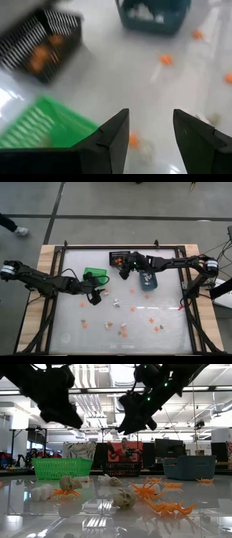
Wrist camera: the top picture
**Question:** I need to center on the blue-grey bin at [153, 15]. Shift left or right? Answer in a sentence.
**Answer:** The lateral correction needed for the blue-grey bin at [153, 15] is to the right.

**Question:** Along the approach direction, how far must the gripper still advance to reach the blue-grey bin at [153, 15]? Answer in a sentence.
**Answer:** Along where the gripper points, the separation between its tips and the blue-grey bin at [153, 15] is 32.1 centimetres.

